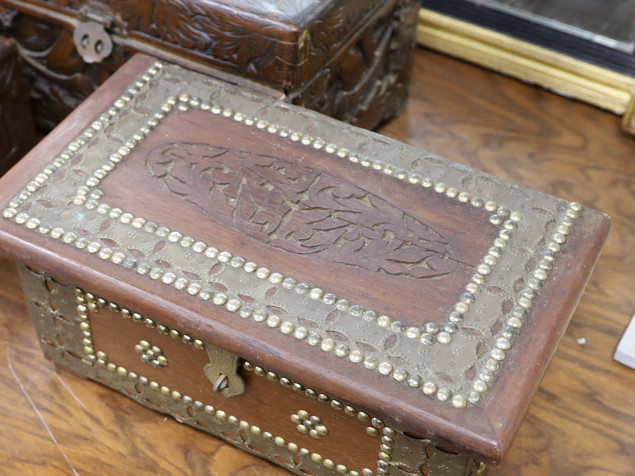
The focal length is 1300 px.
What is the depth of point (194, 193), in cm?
68.7
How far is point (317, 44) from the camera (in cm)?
74.0
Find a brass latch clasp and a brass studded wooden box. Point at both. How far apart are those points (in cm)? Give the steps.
Brass latch clasp: at (223, 372), depth ≈ 66.7 cm
Brass studded wooden box: at (294, 285), depth ≈ 64.6 cm
Difference in the image plane ≈ 5.7 cm
Depth difference = 66.7 − 64.6 = 2.1 cm
Total distance = √(difference in the image plane² + depth difference²) = √(5.7² + 2.1²) = 6.1 cm
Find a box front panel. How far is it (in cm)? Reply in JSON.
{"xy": [255, 410], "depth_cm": 68.4}
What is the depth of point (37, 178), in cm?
68.7
